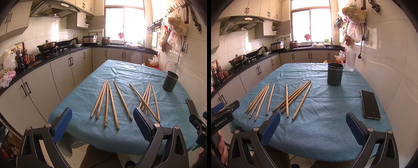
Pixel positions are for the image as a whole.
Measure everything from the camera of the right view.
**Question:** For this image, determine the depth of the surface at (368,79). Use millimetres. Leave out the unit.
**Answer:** 566

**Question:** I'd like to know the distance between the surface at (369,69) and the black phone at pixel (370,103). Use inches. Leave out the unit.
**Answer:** 17.6

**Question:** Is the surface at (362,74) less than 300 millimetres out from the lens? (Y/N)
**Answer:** N.

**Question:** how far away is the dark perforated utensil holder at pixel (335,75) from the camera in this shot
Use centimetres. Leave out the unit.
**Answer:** 35.5

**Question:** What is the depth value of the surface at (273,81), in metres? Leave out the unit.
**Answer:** 0.450

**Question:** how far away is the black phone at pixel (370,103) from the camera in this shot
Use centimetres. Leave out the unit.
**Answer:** 25.5

